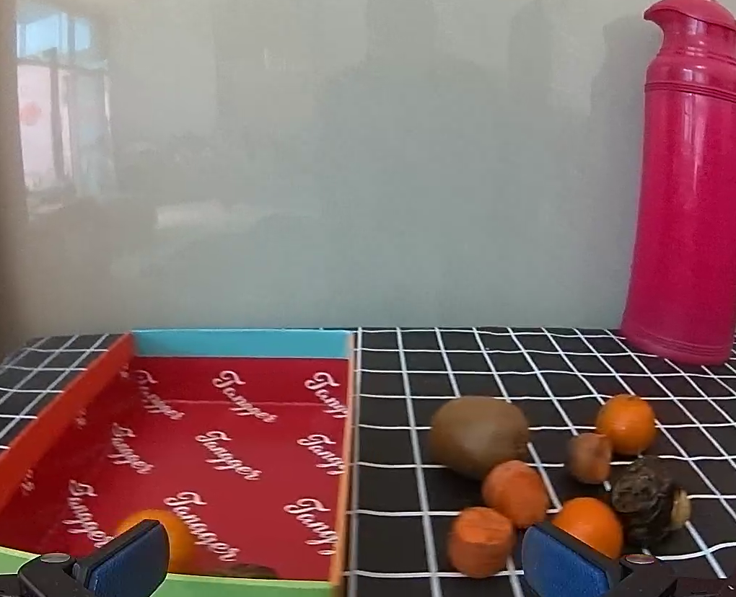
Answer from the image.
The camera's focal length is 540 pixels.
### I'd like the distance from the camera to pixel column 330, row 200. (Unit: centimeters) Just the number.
55.7

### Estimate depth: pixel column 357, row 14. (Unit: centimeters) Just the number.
50.5

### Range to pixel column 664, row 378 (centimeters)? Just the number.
44.4

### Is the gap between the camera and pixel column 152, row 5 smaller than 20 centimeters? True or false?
false

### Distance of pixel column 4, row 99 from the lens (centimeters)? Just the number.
50.8

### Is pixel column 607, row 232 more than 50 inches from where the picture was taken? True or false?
false

